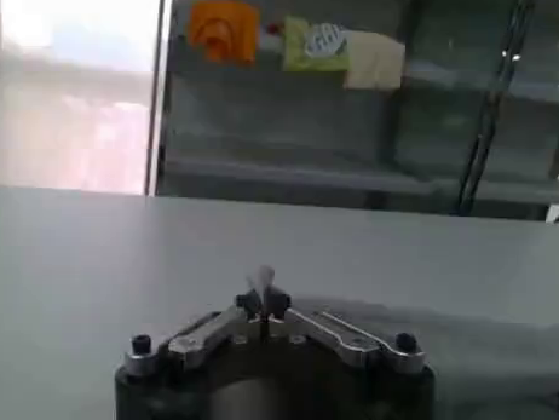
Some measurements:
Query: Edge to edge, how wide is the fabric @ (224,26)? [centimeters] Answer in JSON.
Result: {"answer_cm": 18.1}
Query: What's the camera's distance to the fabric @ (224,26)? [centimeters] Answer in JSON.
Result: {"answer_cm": 102.0}
